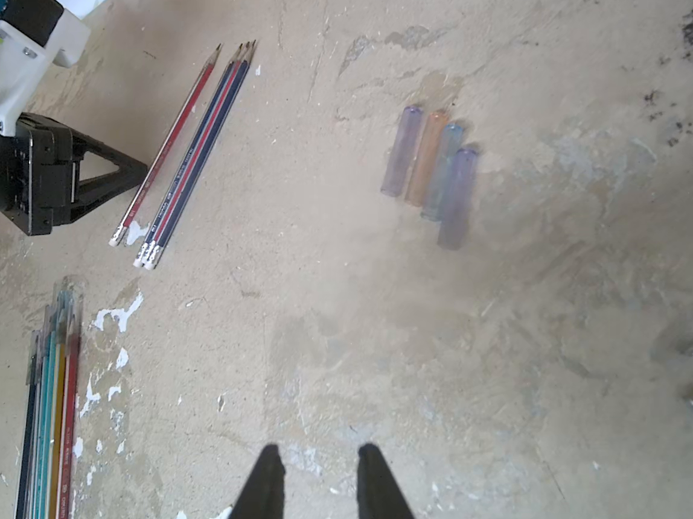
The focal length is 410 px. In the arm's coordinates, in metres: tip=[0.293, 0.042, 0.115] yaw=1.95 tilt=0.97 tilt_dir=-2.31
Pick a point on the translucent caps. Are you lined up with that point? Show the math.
Translucent caps: pixel (69, 301)
Going straight down, the gripper lands at: (448, 441)
Offset right in the picture ≈ -0.330 m
Offset up in the picture ≈ 0.093 m
Picture right, in the arm's axes = (cos(yaw), sin(yaw)) = (cos(1.95), sin(1.95)) = (-0.370, 0.929)
Picture up, in the arm's axes = (-sin(yaw), cos(yaw)) = (-0.929, -0.370)
Move = offset right × picture right + offset up × picture up = -0.330 × (-0.370, 0.929) + 0.093 × (-0.929, -0.370) = (0.036, -0.341) m
Goal = tip + move = (0.293, 0.042) + (0.036, -0.341) = (0.329, -0.299) m
Length of the move = √(0.036² + (-0.341)²) = 0.343 m
Lined up (within 0.02 m)? 0.343 ≥ 0.02, so no
